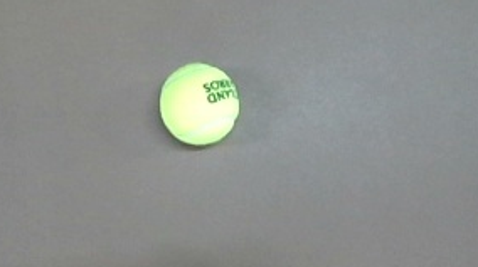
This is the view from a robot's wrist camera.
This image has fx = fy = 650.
How wide is the tennis ball @ column 197, row 98 where the fingers would close on it? -> 2.6 inches
At what distance from the camera does the tennis ball @ column 197, row 98 appear? -> 20.9 inches
